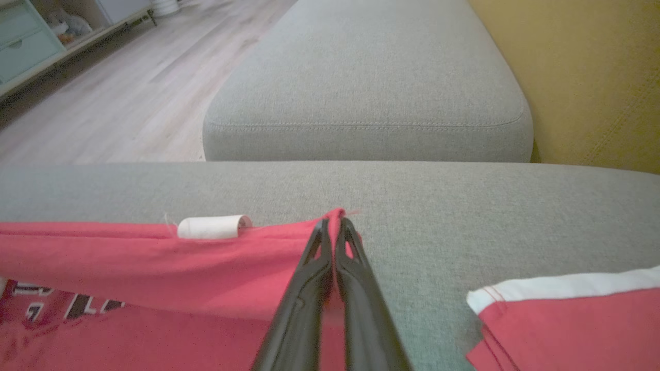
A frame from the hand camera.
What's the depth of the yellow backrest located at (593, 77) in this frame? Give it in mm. 310 mm
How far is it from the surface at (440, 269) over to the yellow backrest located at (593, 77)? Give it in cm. 36.4 cm
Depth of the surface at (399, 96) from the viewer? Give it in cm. 37.5 cm
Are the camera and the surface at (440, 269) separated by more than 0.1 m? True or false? True
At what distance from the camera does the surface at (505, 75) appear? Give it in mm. 400 mm
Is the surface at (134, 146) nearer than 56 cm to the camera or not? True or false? False
